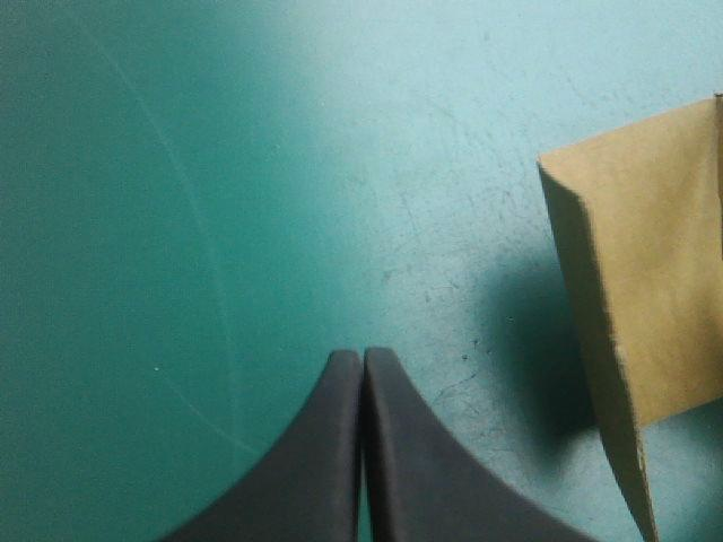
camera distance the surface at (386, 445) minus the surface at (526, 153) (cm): -33
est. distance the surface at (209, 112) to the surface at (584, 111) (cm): 28
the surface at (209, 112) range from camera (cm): 42
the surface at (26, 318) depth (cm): 38
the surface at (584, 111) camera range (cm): 41
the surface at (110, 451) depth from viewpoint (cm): 36
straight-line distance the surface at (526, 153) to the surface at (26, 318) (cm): 37
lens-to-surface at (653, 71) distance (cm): 42
